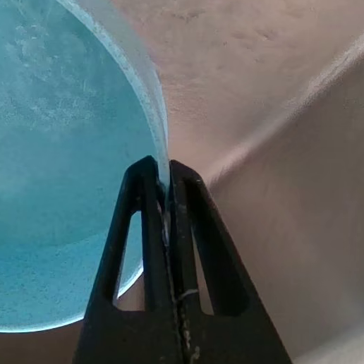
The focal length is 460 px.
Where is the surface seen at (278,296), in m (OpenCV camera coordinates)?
(0.053, 0.064, 0.262)

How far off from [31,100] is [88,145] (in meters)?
0.03

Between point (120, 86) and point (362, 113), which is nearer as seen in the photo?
point (120, 86)

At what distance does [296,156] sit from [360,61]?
0.08 metres

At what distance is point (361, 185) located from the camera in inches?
10.81

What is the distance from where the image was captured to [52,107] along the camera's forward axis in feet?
0.55

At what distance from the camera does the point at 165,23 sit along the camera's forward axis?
13.66 inches

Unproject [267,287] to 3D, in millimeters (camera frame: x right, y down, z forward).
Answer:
(49, 62, 272)

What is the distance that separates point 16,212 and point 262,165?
21.4 cm

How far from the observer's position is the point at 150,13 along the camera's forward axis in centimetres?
34.4

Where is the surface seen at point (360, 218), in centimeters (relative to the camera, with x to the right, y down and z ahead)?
(9.4, 2.0, 25.9)

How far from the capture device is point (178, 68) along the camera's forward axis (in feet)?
1.18

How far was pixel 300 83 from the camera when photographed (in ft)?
1.16

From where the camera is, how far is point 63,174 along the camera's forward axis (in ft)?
0.58

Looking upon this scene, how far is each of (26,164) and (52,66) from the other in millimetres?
43

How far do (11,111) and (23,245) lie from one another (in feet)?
0.18

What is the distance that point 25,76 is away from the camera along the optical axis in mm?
161

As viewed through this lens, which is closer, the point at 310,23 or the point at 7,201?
the point at 7,201

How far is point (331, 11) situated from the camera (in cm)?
33.5

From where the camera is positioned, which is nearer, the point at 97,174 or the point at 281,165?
the point at 97,174

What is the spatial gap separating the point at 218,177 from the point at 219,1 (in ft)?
0.45
